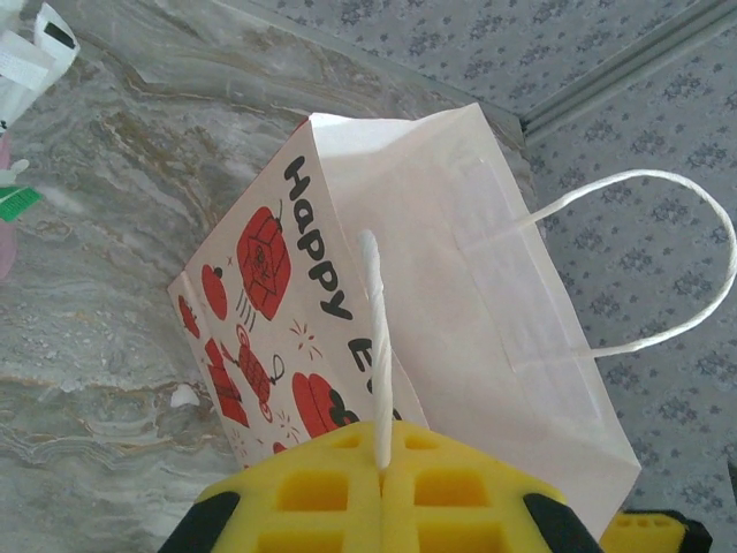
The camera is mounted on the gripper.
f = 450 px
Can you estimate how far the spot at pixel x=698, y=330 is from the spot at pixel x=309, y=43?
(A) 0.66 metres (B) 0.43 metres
(A)
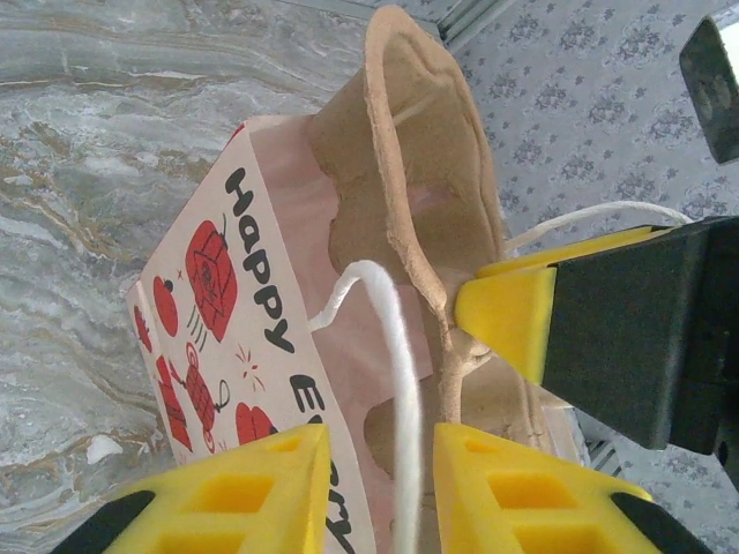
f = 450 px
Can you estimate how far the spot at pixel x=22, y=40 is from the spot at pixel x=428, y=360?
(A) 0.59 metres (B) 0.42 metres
(B)
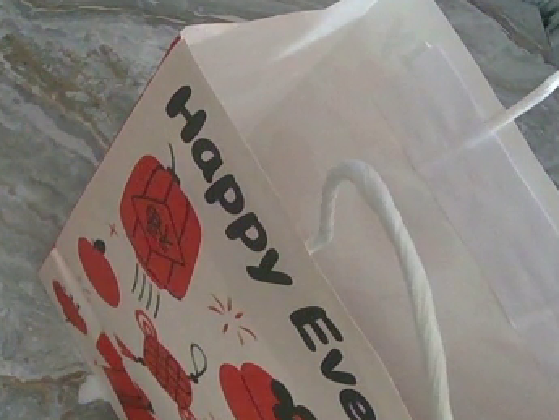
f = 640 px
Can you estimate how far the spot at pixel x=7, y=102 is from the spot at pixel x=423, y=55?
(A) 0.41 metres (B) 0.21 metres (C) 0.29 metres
(C)
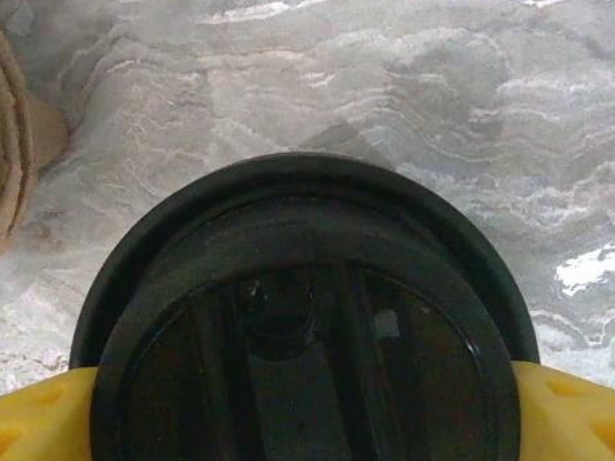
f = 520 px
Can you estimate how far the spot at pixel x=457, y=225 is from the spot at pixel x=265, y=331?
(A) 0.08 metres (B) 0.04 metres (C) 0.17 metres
(B)
